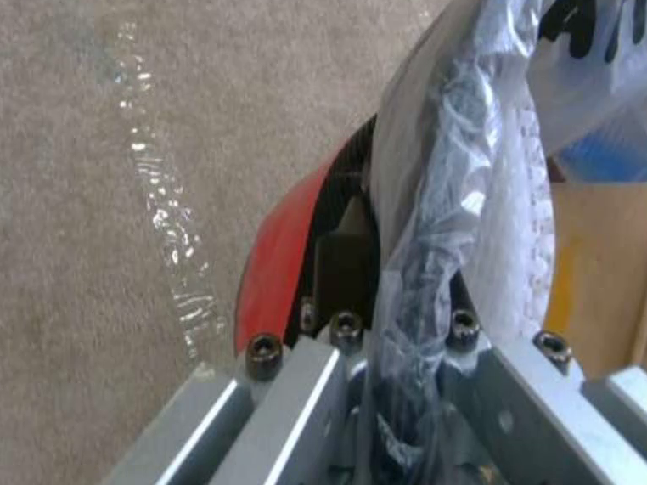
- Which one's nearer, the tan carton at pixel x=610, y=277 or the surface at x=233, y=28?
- Of the tan carton at pixel x=610, y=277 and the surface at x=233, y=28, the one in front from the camera's view is the tan carton at pixel x=610, y=277.
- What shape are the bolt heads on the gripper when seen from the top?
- Round
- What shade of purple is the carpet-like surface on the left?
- It's brownish-grey, not purple.
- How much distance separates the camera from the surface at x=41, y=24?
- The range from the camera to the surface at x=41, y=24 is 47.0cm.
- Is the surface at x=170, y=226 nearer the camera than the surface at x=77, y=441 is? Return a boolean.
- False
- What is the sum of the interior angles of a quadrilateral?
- The interior angles of a quadrilateral add up to 360 degrees.
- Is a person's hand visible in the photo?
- No, there is no hand in view.
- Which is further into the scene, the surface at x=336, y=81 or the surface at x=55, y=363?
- Of the surface at x=336, y=81 and the surface at x=55, y=363, the camera is farther from the surface at x=336, y=81.
